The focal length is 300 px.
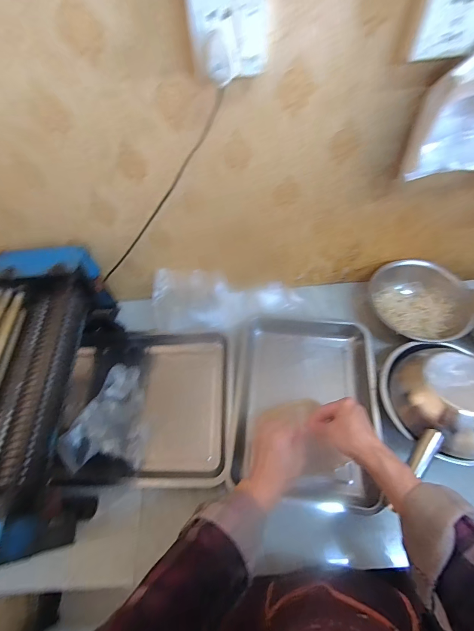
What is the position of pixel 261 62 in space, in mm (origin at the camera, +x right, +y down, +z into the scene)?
(32, -325, 390)

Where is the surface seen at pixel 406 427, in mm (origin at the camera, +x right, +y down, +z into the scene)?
(316, 209, 567)

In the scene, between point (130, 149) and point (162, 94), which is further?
point (130, 149)

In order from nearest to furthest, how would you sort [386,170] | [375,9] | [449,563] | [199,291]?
[449,563], [375,9], [386,170], [199,291]

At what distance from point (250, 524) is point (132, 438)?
0.35m

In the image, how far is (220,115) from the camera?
0.46m

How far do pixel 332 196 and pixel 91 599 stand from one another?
64.77 inches

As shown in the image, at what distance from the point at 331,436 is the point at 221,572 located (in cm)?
23.3

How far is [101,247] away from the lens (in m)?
0.71

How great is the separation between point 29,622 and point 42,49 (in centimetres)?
158.5

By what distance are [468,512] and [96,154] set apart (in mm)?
721

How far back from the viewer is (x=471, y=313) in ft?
2.25

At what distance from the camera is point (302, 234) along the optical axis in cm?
69.5

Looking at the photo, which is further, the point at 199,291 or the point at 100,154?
the point at 199,291

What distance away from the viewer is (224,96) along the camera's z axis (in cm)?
43.7

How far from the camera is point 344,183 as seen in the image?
0.59m

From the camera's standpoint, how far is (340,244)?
2.366 ft

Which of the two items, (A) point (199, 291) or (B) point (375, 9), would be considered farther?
(A) point (199, 291)

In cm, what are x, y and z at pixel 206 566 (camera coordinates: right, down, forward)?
(-3.6, 29.5, 35.8)

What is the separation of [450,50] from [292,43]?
202 millimetres

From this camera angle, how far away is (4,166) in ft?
1.64

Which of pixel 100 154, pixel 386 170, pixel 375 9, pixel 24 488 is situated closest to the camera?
pixel 375 9

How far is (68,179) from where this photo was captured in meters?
0.53
